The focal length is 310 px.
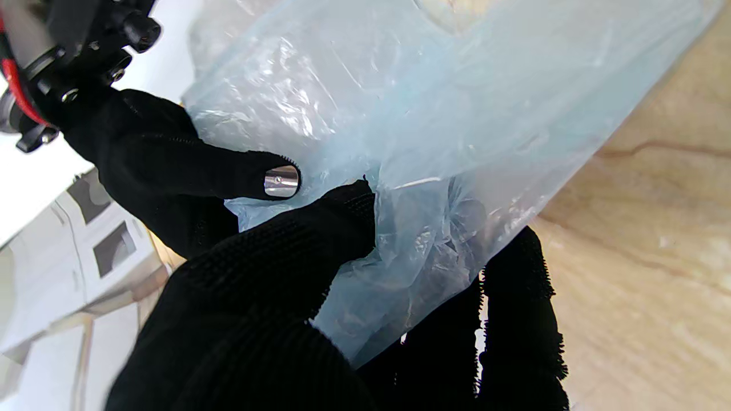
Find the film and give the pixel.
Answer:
(400, 170)

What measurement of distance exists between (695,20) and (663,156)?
0.155 feet

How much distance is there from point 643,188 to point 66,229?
129.1 centimetres

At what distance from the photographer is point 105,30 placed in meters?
0.143

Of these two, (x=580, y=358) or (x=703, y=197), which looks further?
(x=580, y=358)

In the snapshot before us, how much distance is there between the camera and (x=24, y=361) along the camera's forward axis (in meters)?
0.687

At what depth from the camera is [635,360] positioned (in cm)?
20.9

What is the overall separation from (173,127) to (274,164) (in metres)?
0.066

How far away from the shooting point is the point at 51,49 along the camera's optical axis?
0.459ft

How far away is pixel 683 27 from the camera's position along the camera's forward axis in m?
0.084

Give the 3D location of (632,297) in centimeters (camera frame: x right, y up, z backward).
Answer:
(15.3, -4.5, -17.2)

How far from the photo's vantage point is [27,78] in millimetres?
140

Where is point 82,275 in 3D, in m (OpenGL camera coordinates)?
(-0.740, -0.159, -0.831)

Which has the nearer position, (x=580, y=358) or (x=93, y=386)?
(x=580, y=358)

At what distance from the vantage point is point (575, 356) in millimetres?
287

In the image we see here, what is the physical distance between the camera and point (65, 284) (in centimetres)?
82.6

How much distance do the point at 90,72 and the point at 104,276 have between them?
86.2 cm

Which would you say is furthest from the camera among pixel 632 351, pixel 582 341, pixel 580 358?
pixel 580 358
